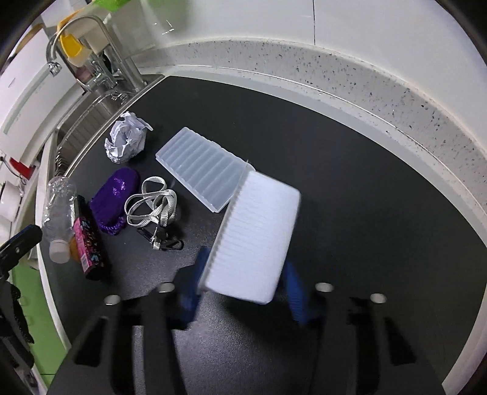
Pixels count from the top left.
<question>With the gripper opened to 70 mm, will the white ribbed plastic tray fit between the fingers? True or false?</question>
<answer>true</answer>
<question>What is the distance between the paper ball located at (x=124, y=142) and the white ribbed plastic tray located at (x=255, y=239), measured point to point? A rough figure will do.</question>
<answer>From the paper ball to the white ribbed plastic tray it is 193 mm.</answer>
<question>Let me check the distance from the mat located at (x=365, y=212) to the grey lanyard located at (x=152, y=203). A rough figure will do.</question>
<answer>Going straight from the mat to the grey lanyard covers 197 mm.</answer>
